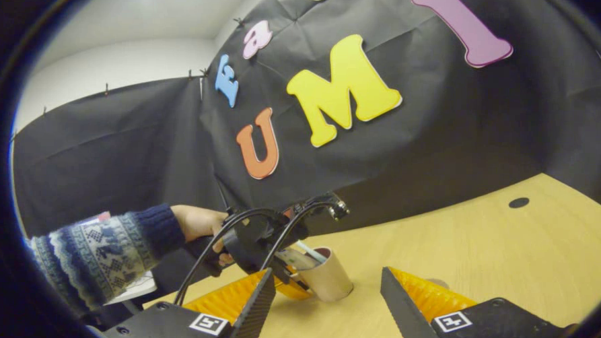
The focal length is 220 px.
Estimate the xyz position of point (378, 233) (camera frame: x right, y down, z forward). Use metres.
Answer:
(0.224, 0.210, 0.586)

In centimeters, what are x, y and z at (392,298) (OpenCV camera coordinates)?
(5.4, 8.8, 10.4)

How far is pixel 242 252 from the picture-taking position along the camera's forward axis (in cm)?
27.7

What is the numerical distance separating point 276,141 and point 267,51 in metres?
0.47

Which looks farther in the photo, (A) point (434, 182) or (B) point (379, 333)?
(A) point (434, 182)

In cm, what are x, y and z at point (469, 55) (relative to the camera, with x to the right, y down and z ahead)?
(42.1, -35.7, 38.1)

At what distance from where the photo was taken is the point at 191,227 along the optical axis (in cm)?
34.1

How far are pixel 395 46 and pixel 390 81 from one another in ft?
0.42

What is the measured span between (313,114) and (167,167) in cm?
96.5

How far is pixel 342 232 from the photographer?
0.74 m

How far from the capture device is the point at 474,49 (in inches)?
14.35

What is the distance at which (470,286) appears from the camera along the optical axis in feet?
0.64

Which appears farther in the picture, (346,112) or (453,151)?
(346,112)

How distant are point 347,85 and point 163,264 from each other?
1374mm

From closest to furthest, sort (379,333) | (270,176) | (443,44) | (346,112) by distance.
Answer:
1. (379,333)
2. (443,44)
3. (346,112)
4. (270,176)

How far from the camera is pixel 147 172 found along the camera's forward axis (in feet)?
3.65

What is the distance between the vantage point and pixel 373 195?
26.26 inches

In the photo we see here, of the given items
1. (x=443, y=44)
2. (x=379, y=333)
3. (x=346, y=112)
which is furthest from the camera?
(x=346, y=112)

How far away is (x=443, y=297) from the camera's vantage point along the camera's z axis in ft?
0.26

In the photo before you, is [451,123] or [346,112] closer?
[451,123]

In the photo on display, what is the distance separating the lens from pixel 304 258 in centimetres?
36.0

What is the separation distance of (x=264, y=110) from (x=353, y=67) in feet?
1.49

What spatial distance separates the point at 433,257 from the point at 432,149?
1.111 ft
